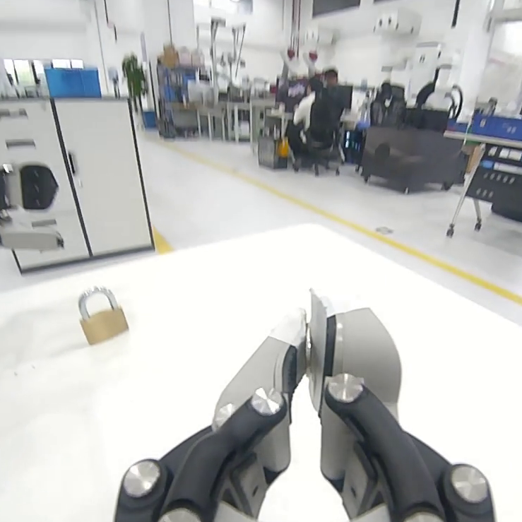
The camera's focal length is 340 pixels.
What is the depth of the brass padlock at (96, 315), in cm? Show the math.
Actual size ≈ 4.3 cm
Endpoints: (80, 322), (118, 306)
Size in the image = √((118 − 80)² + (322 − 306)²) = 41 px
Depth = focal length × actual size ÷ size in the image = 340 × 4.3 ÷ 41 = 35.7 cm
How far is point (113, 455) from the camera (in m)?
0.254
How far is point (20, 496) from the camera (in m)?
0.224
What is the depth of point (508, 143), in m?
2.095
